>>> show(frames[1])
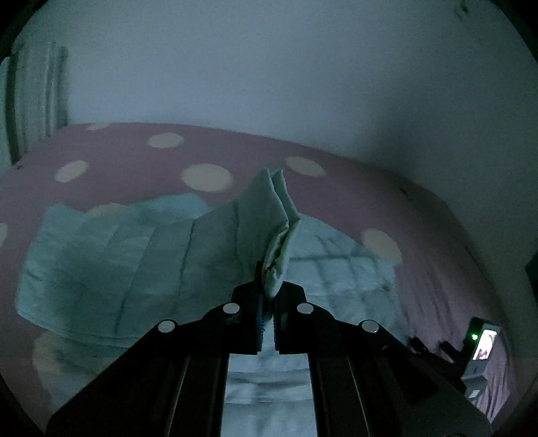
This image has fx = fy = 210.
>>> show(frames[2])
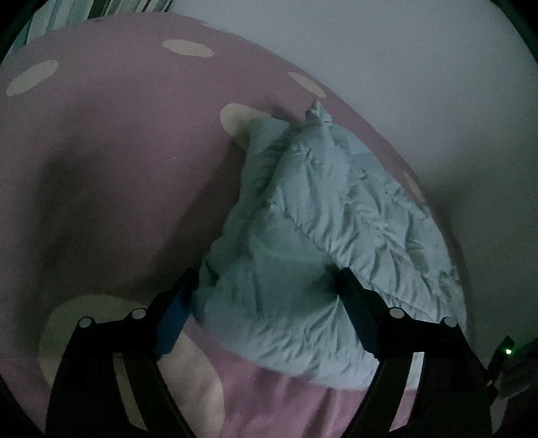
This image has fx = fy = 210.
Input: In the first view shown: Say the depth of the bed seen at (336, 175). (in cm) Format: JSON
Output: {"estimate_cm": 58.2}
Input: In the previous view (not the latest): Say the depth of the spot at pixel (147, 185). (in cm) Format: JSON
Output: {"estimate_cm": 36.1}
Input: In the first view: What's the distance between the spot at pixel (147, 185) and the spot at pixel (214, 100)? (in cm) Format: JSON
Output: {"estimate_cm": 38.3}
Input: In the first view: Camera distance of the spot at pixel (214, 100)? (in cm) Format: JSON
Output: {"estimate_cm": 56.9}
